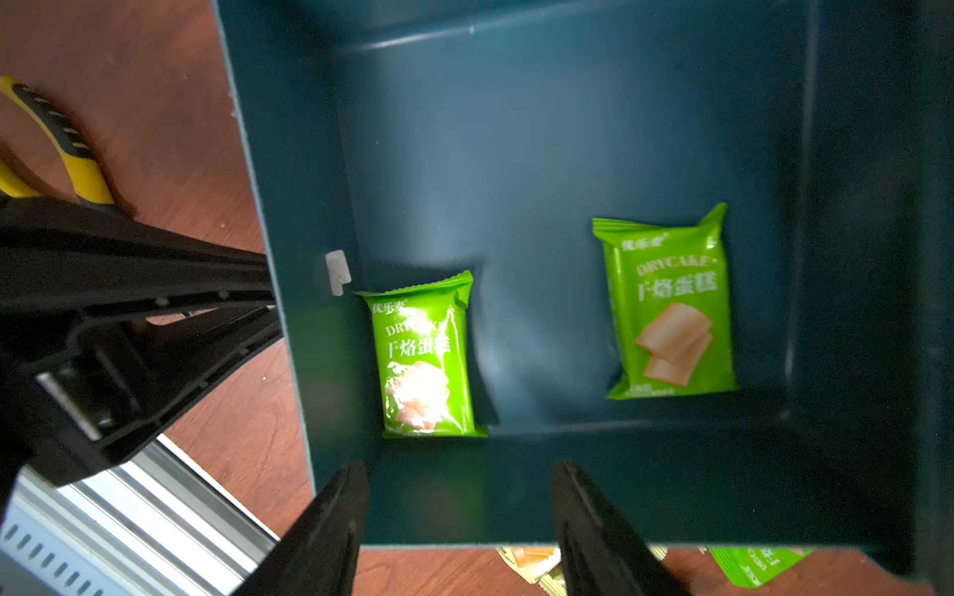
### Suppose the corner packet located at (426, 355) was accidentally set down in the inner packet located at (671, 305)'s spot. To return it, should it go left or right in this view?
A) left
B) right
A) left

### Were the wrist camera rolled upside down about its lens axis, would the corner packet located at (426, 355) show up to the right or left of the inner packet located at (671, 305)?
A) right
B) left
A) right

